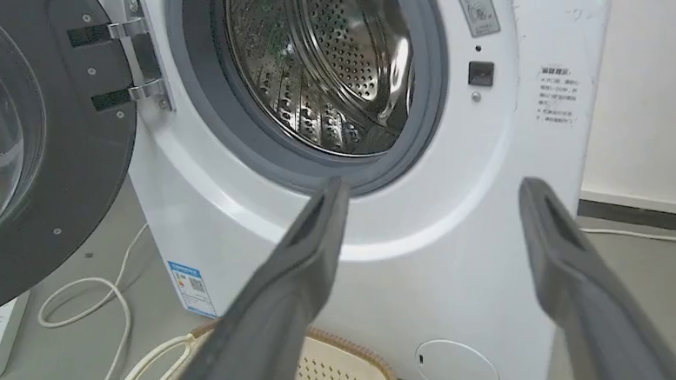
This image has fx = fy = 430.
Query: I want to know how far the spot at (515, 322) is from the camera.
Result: I'd say 45.9 centimetres.
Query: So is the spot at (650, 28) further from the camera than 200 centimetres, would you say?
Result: no
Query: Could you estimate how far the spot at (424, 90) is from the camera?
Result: 39.0 centimetres from the camera.
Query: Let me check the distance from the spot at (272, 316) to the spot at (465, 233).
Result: Approximately 37.9 centimetres.
